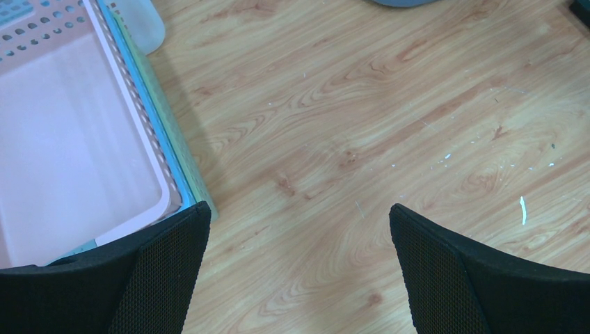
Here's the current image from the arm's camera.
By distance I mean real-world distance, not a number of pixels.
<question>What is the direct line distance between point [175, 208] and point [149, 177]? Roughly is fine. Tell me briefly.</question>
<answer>Estimated: 9 cm.</answer>
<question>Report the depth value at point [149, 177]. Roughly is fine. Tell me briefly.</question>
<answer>It's roughly 31 cm from the lens.</answer>
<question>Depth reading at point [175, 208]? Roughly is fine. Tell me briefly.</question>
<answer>Looks like 24 cm.</answer>
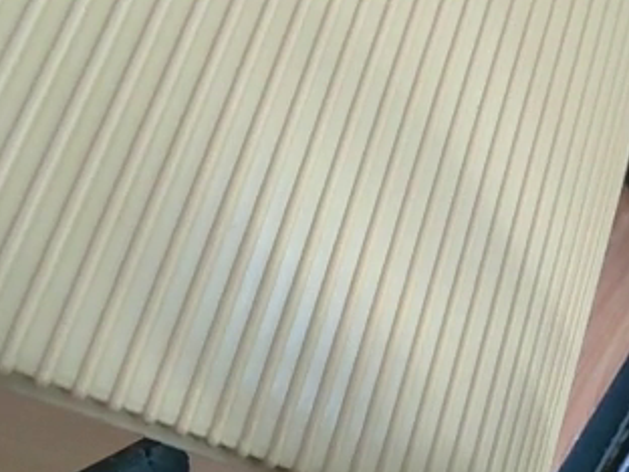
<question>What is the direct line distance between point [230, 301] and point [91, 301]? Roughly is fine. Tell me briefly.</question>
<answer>Estimated: 2 cm.</answer>
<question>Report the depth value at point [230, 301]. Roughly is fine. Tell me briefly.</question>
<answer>It's roughly 13 cm from the lens.</answer>
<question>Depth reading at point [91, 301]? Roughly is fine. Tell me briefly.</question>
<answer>Looks like 13 cm.</answer>
